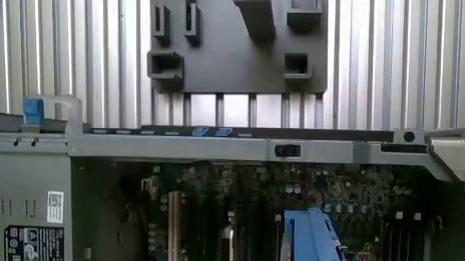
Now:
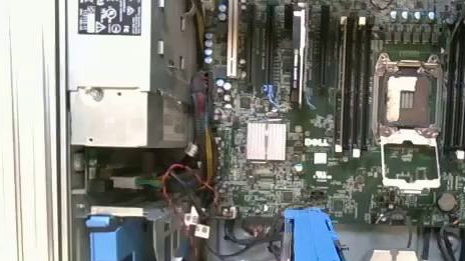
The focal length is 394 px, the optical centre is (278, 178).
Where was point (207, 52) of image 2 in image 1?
[151, 241]
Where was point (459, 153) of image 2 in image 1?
out of view
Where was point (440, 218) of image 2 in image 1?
out of view
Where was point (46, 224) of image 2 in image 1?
out of view
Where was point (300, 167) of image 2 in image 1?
out of view
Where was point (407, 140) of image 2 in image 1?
out of view
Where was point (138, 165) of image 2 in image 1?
out of view
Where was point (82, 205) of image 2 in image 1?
out of view
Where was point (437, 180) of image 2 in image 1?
out of view
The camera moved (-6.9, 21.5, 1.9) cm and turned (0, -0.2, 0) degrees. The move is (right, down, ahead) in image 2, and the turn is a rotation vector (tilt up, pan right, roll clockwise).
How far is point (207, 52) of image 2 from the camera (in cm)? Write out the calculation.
Same point in image 1: (151, 241)
Lens distortion: small
Corrected for the turn = (151, 241) rotated by (0, 0.2, 0) degrees = (153, 241)
Shift in y = 241 - 52 = 189 px
Pixels from centre = 241 - 178 = 63 px
Depth = (focal length · move down - pixels from centre · move ahead) / shift = (394 · 21.5 - 63 · 1.9) / 189 = (8471 - 119.7) / 189 = 8351.3 / 189 = 44.2 cm
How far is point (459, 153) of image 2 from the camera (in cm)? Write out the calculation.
Same point in image 1: out of view, so can't triangulate
Depth ≈ 43.5 cm
